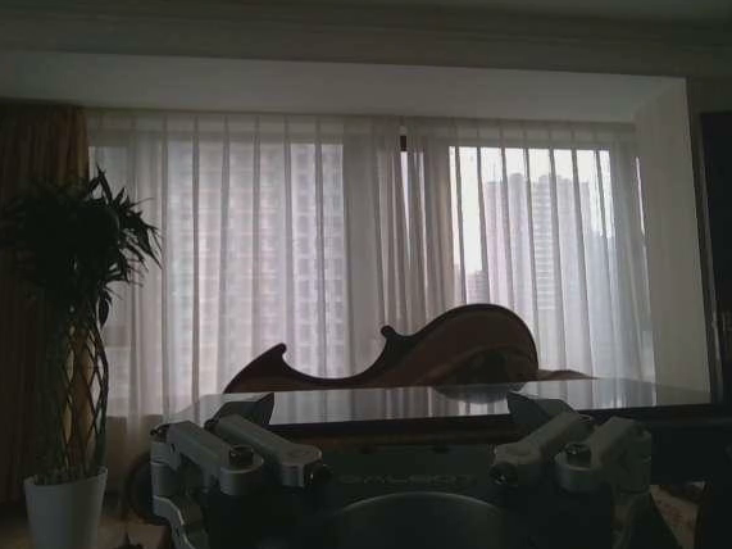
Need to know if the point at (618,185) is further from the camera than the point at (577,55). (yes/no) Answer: Yes.
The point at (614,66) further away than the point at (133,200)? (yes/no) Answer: No.
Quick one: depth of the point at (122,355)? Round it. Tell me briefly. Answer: The point at (122,355) lies at roughly 10 ft from the camera.
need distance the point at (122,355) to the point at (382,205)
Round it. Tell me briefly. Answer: The point at (382,205) lies at a distance from the point at (122,355) of about 6 ft.
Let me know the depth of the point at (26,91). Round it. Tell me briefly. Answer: Measured from the camera, the point at (26,91) is 9 ft away.
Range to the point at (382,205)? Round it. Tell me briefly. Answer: The camera is separated from the point at (382,205) by 11 ft.
